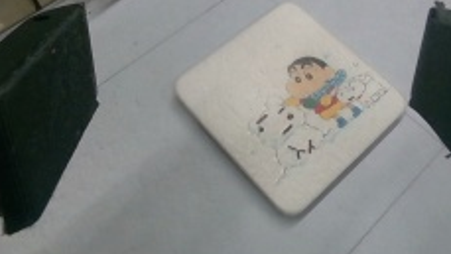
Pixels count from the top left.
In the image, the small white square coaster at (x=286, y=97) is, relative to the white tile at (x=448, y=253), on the left.
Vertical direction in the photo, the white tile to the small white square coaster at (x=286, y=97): up.
